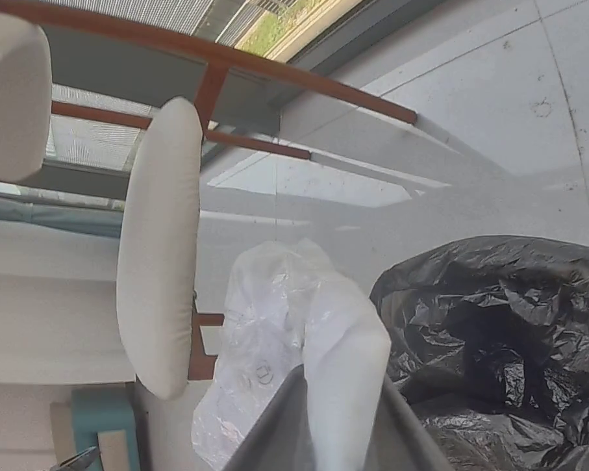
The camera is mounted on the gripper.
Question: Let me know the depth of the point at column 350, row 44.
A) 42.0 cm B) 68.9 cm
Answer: B) 68.9 cm

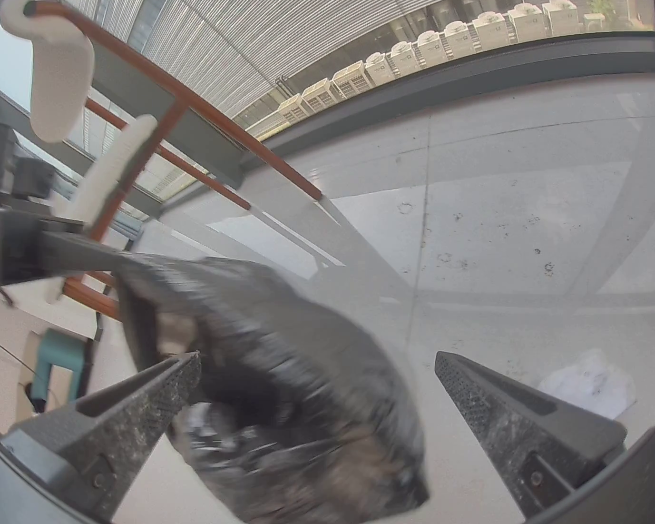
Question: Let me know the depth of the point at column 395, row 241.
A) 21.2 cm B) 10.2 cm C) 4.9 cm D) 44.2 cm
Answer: D) 44.2 cm

